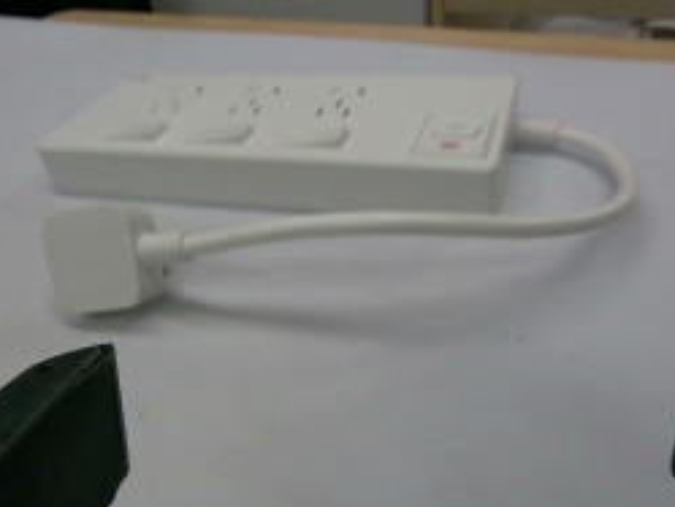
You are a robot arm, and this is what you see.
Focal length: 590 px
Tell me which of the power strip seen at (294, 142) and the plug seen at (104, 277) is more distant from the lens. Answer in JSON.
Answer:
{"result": "power strip"}
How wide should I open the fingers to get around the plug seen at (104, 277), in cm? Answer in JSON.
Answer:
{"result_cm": 3.3}
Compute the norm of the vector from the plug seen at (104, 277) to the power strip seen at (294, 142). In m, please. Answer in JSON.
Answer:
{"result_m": 0.095}
